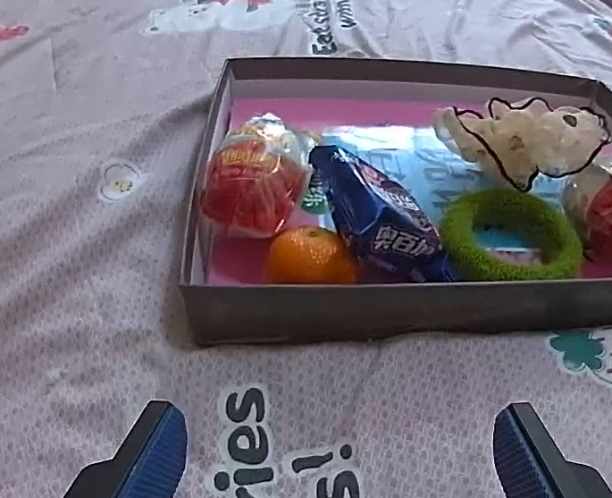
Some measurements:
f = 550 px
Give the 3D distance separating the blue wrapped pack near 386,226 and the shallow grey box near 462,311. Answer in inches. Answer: About 2.0 inches.
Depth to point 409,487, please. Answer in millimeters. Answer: Around 188 millimeters.
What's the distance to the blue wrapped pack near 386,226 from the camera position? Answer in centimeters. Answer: Depth: 23.6 centimeters.
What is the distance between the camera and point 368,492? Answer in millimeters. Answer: Depth: 187 millimeters.
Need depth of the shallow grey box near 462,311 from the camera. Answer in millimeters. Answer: Around 236 millimeters.
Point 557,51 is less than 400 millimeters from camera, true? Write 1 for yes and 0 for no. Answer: 0
